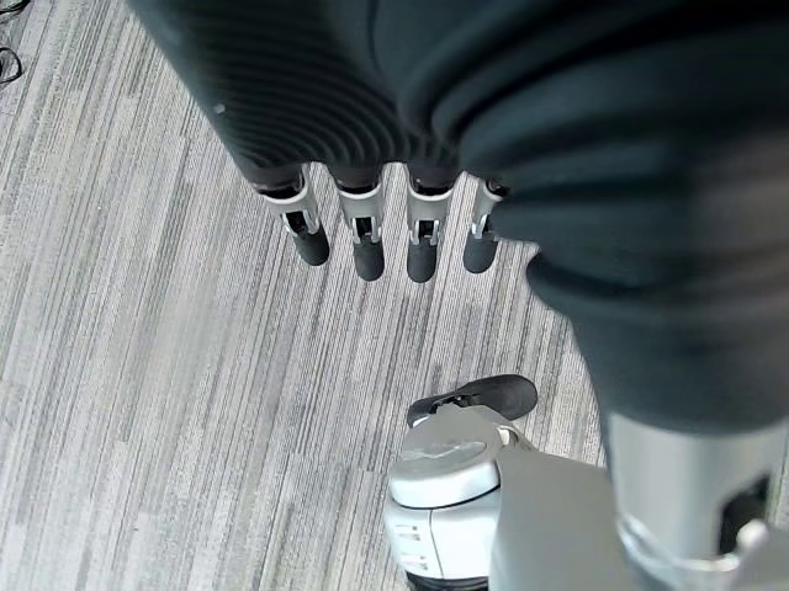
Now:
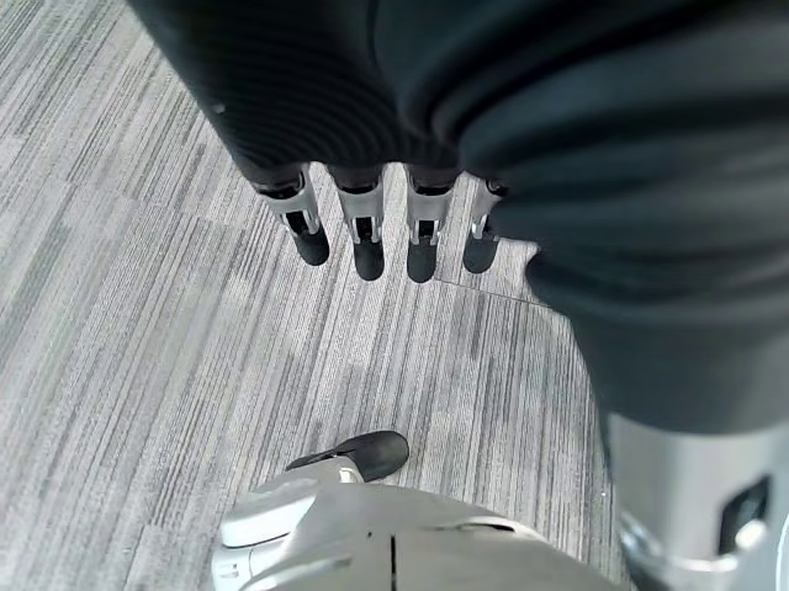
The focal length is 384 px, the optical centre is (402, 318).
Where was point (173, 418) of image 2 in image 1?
[304, 359]
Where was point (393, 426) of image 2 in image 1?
[518, 370]
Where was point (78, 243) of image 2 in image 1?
[201, 194]
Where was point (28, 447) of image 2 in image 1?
[188, 385]
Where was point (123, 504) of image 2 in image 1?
[271, 435]
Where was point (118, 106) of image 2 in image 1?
hidden
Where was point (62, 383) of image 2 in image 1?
[207, 328]
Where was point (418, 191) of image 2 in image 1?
on the gripper
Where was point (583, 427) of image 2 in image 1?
hidden
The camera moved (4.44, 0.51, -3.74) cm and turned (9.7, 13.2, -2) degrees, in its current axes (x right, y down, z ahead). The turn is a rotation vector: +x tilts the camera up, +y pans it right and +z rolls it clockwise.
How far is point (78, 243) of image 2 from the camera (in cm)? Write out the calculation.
Match in image 1: (201, 194)
Lens distortion: small
Without the rotation = (201, 194) rotated by (-9.7, -13.2, 2) degrees = (88, 240)
Parallax in x = 88 − 78 = 10 px
Pixels from centre = 88 − 402 = -314 px
Depth = (focal length × move right − pixels from centre × move ahead) / parallax = (384 × 4.44 − (-314) × (-3.74)) / 10 = (1704.96 − 1174.36) / 10 = 530.6 / 10 = 53.1 cm
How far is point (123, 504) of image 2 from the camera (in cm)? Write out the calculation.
Match in image 1: (271, 435)
Lens distortion: small
Without the rotation = (271, 435) rotated by (-9.7, -13.2, 2) degrees = (140, 524)
Parallax in y = 524 − 504 = 20 px
Pixels from centre = 524 − 318 = 206 px
Depth = (focal length × move down − pixels from centre × move ahead) / parallax = (384 × 0.51 − 206 × (-3.74)) / 20 = (195.84 − (-770.44)) / 20 = 966.28 / 20 = 48.3 cm
